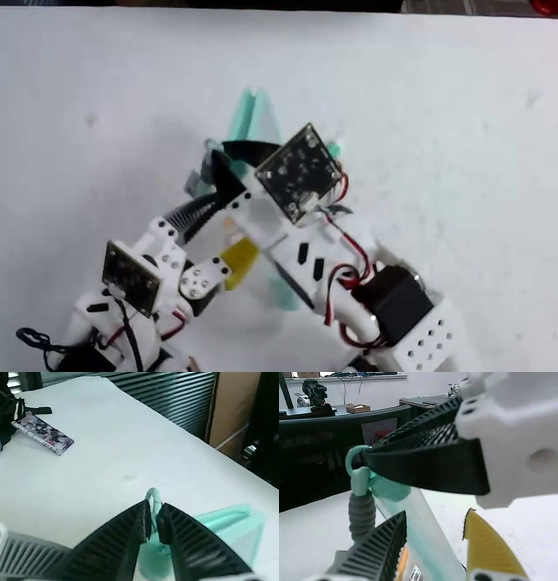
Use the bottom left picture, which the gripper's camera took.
[request] What is the distance between the camera and the printed card seen at (43,433)? Answer in cm. Return JSON.
[reply] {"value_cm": 51.7}
[request] Along its longest axis, how long is the printed card seen at (43,433)? Answer in cm. Return JSON.
[reply] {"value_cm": 10.3}
